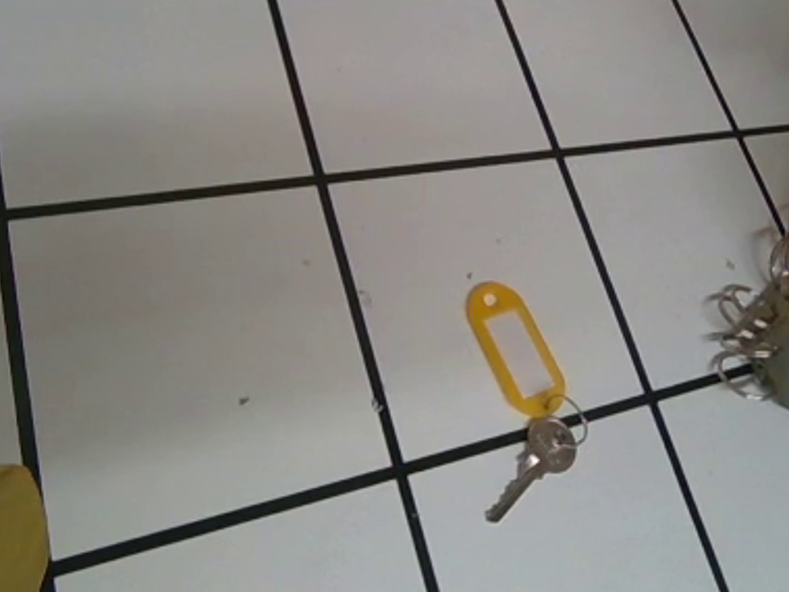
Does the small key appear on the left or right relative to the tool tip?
right
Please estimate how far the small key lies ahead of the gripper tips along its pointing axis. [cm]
14.0 cm
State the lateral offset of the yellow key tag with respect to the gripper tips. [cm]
2.6 cm to the right
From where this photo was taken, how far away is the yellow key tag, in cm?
28.2 cm
